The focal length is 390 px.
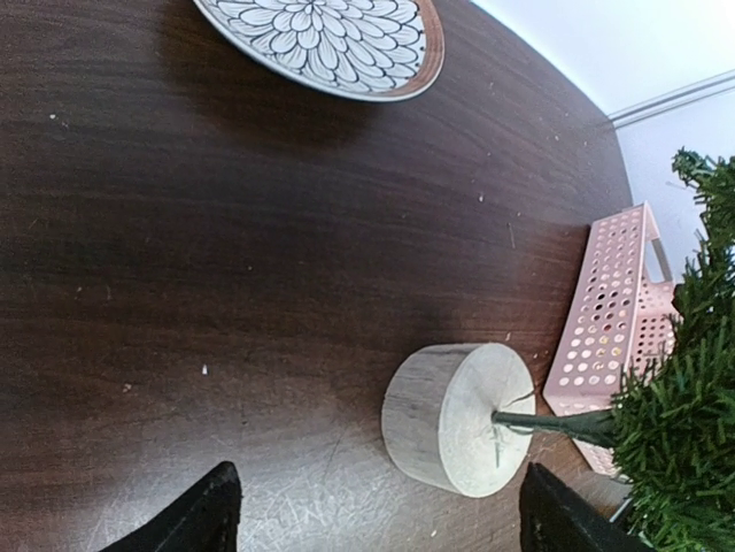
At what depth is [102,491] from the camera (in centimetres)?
13.0

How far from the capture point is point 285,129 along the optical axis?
8.42 inches

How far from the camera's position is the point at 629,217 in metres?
0.40

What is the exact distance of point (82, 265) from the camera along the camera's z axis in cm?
14.1

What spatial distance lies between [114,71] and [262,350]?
0.17 m

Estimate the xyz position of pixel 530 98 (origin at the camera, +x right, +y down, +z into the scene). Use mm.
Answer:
(189, -235, 416)

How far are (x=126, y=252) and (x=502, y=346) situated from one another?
0.698 feet

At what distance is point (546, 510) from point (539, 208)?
354 millimetres

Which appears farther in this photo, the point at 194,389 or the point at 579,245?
the point at 579,245

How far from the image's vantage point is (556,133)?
0.44 metres

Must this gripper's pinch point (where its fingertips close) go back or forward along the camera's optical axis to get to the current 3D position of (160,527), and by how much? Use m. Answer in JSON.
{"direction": "back", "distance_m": 0.035}

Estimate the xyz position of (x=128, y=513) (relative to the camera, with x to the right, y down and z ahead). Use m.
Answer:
(-0.117, 0.106, 0.134)

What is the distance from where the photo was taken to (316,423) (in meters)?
0.20

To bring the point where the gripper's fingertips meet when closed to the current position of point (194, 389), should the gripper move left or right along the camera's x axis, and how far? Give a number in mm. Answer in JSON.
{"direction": "left", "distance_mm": 88}

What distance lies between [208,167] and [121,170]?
47 mm

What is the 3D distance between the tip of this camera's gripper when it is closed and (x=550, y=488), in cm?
4.3

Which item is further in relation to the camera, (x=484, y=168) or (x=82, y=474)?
(x=484, y=168)

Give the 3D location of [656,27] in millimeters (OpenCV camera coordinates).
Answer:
(440, -412, 404)

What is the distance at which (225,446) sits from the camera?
0.17 meters

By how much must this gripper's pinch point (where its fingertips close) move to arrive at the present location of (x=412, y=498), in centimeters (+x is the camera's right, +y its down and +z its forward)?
(2.2, 8.7, 13.8)

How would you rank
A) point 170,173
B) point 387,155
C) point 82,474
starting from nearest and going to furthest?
point 82,474
point 170,173
point 387,155

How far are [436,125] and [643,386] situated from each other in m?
0.25

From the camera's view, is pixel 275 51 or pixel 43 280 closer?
pixel 43 280

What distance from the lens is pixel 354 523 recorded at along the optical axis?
8.02 inches

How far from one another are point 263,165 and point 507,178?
238 mm

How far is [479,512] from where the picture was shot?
26.7 centimetres

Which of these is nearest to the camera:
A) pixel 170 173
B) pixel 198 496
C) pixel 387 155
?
pixel 198 496
